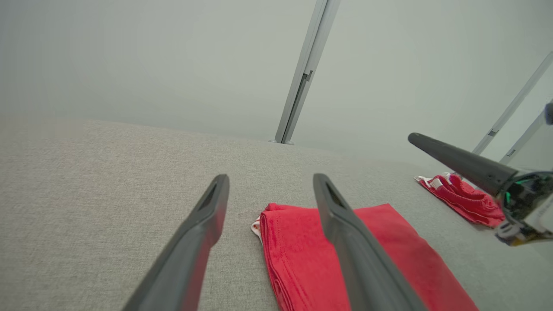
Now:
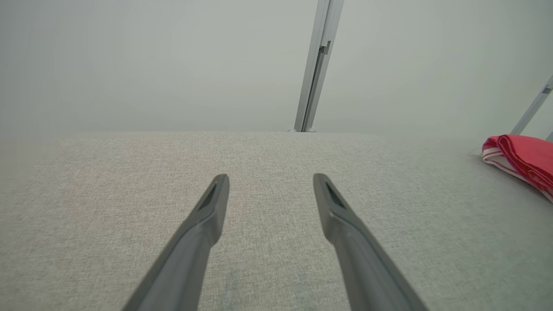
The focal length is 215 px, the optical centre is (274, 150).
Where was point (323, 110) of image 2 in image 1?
[301, 127]
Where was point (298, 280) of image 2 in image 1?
[255, 235]
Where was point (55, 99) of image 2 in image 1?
[63, 86]
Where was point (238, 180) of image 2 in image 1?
[223, 172]
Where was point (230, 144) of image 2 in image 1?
[219, 145]
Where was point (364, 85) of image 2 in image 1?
[338, 110]
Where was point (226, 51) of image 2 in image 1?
[223, 67]
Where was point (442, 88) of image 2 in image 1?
[403, 121]
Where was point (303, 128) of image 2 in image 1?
[282, 140]
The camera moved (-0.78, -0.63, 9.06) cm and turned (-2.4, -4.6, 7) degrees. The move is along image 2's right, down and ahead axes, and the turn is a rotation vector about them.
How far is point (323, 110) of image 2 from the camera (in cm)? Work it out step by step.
In image 1: (301, 127)
Lens distortion: small
Without the rotation = (301, 127) rotated by (2.4, 4.6, -7) degrees = (315, 113)
Parallax in x = 315 - 323 = -8 px, too small to triangulate
Estimated depth ≈ 67.5 cm
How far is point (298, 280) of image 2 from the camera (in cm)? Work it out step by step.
In image 1: (255, 235)
Lens distortion: small
Without the rotation = (255, 235) rotated by (2.4, 4.6, -7) degrees = (282, 225)
Parallax in y = 225 - 280 = -55 px
Pixels from centre = 225 - 150 = 75 px
Depth = (focal length × move down - pixels from centre × move ahead) / parallax = (215 × (-0.63) - 75 × 9.06) / (-55) = (-135.45 - 679.5) / (-55) = -814.95 / (-55) = 14.8 cm
